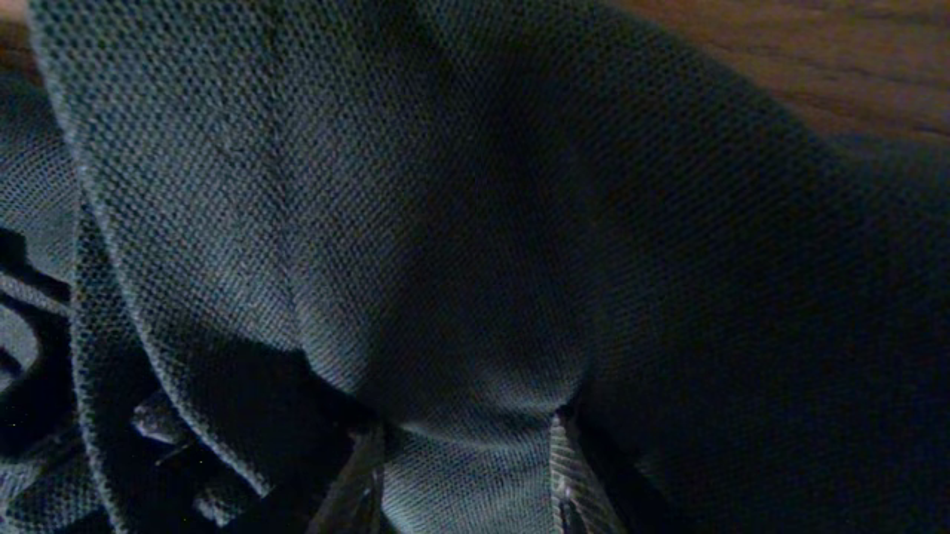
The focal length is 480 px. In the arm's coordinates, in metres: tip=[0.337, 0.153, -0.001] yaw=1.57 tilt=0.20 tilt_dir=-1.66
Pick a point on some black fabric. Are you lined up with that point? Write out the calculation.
Black fabric: at (420, 214)
Spot straight below the gripper: (469, 441)
Error right in the image ≈ -0.007 m
Error up in the image ≈ 0.048 m
Image right, in the arm's axes = (cos(yaw), sin(yaw)) = (cos(1.57), sin(1.57)) = (0.001, 1.000)
Image up, in the arm's axes = (-sin(yaw), cos(yaw)) = (-1.000, 0.001)
Move = error right × image right + error up × image up = -0.007 × (0.001, 1.000) + 0.048 × (-1.000, 0.001) = (-0.048, -0.007) m
Target = tip + move = (0.337, 0.153) + (-0.048, -0.007) = (0.289, 0.146) m
Length of the move = √((-0.048)² + (-0.007)²) = 0.049 m
Lined up (within 0.02 m)? 0.049 ≥ 0.02, so no
